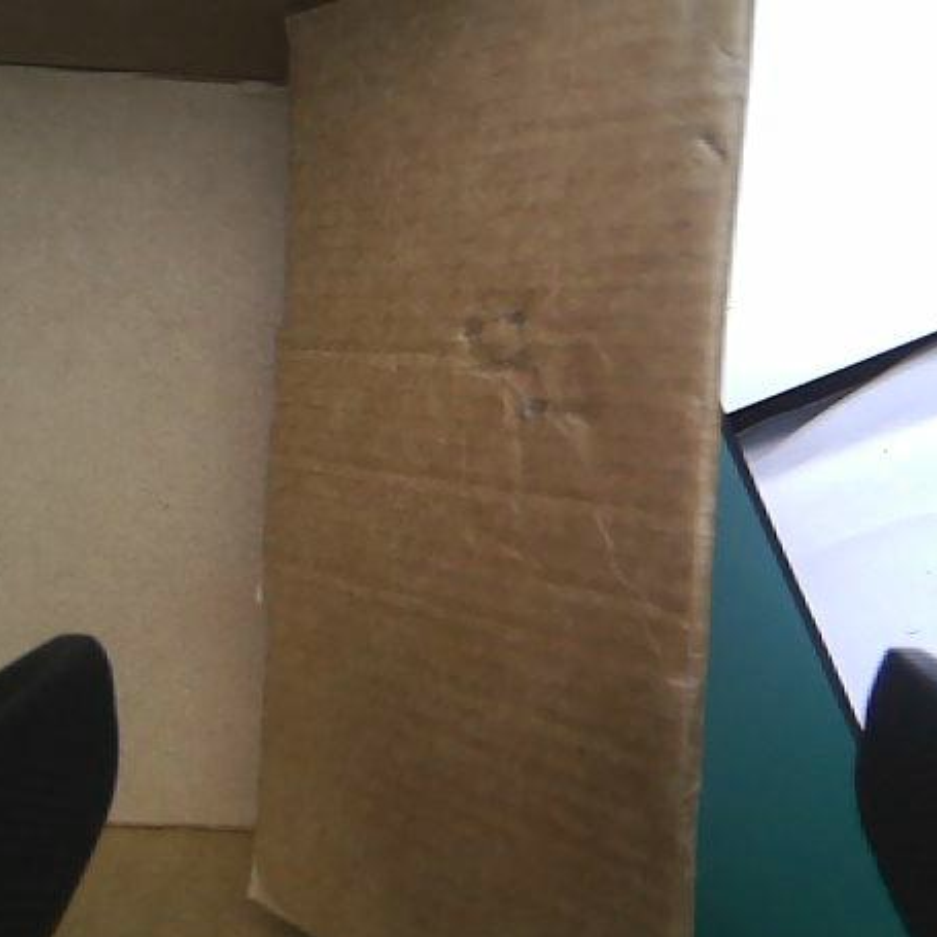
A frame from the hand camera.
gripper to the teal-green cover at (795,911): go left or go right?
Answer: right
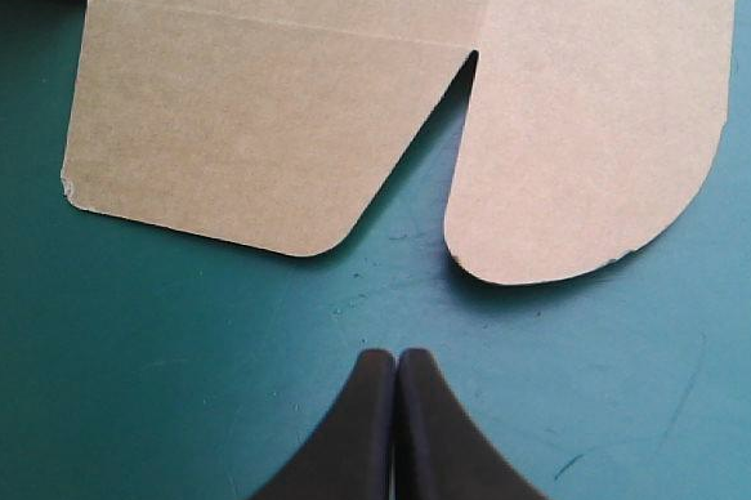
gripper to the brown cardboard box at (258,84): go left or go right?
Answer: left
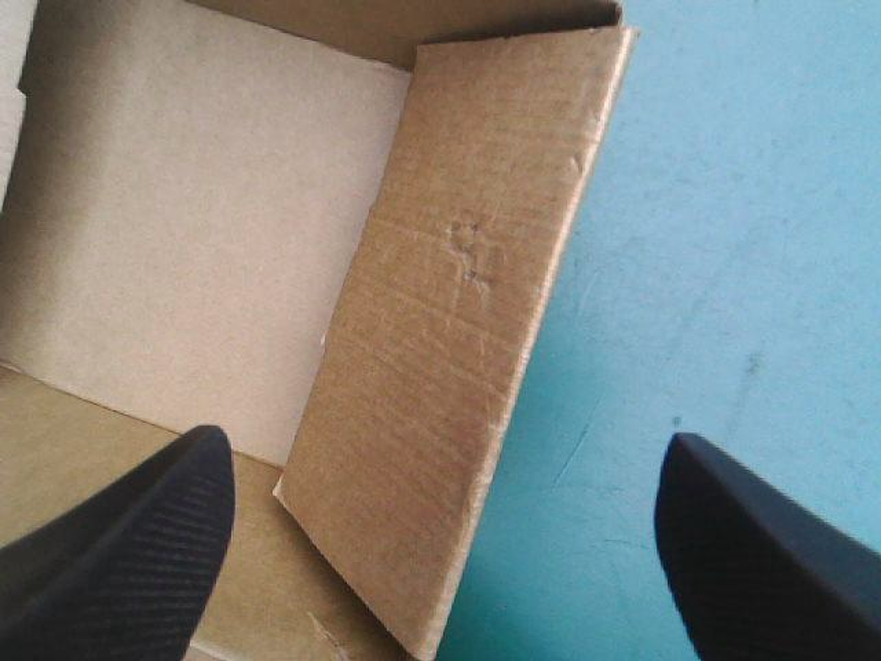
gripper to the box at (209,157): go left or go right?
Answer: left
